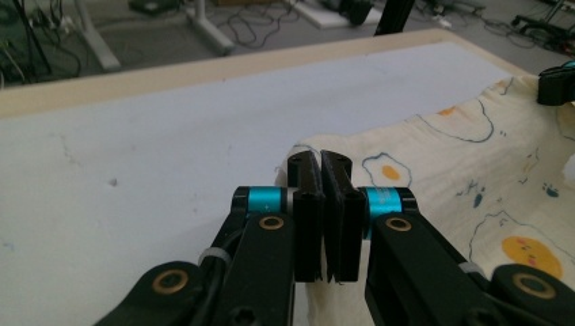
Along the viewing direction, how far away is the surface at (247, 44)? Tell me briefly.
Close to 1737 millimeters.
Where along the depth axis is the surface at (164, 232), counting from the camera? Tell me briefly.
I'd say 176 millimeters.
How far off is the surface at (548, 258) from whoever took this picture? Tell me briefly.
About 197 millimeters.
